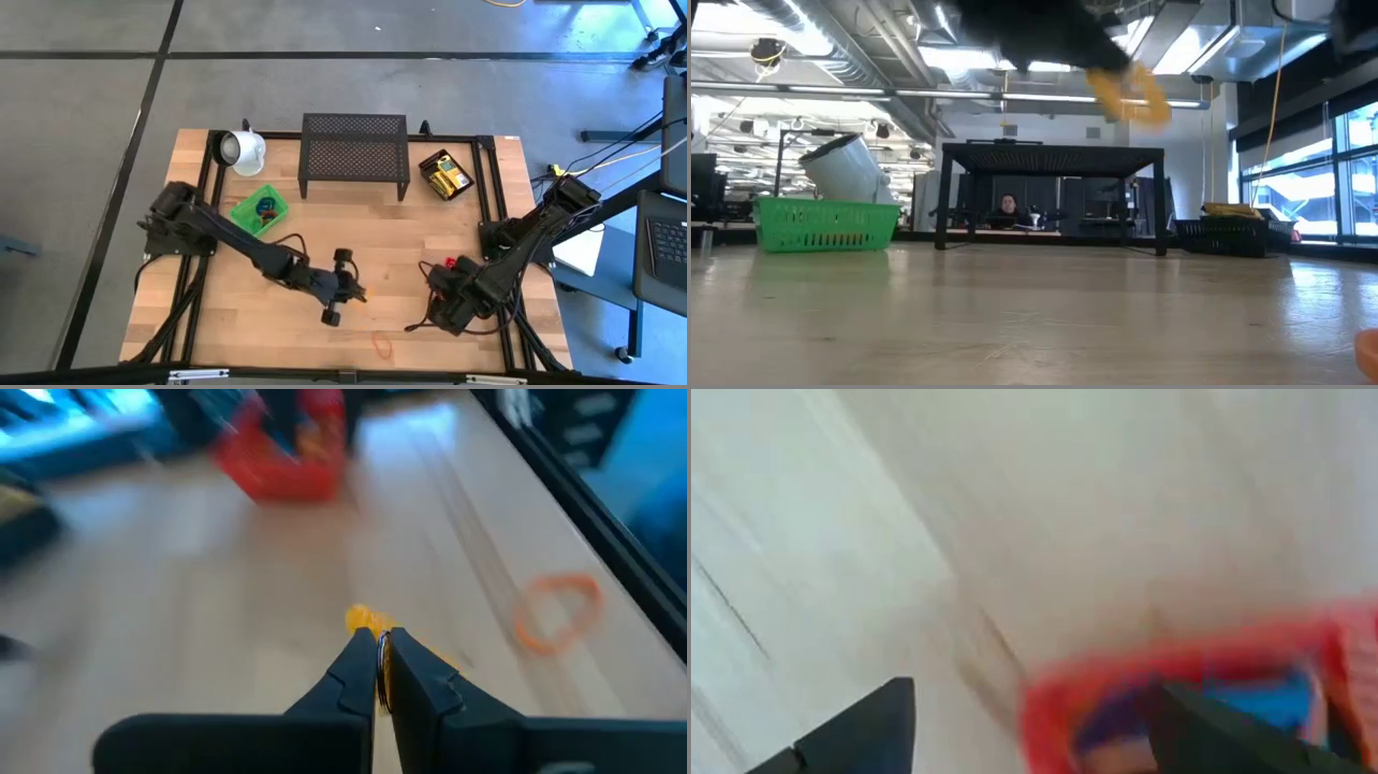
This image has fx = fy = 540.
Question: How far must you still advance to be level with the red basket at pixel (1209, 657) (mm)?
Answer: approx. 63 mm

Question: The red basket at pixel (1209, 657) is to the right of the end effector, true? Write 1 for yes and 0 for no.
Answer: 1

